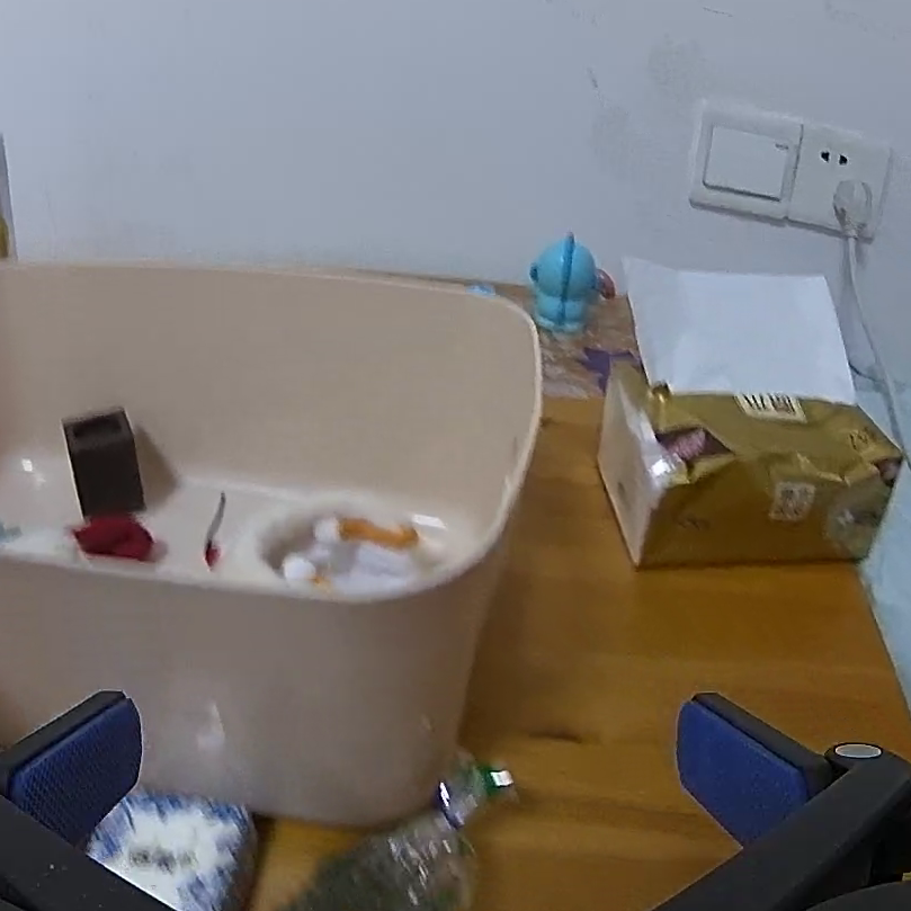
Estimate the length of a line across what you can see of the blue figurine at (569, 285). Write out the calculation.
Physical size ~ 5.2 cm
Endpoints: (530, 267), (594, 298)
Size in pixels = sqrt((594 - 530)**2 + (298 - 267)**2) = 71 px
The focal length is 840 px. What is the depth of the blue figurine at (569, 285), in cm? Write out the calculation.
Depth = focal length * physical size / size in pixels = 840 * 5.2 / 71 = 61.5 cm
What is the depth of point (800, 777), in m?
0.094
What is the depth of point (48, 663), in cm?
22.0
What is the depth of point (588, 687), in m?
0.327
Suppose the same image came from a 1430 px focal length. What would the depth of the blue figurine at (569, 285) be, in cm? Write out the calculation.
Depth = focal length * physical size / size in pixels = 1430 * 5.2 / 71 = 104.7 cm
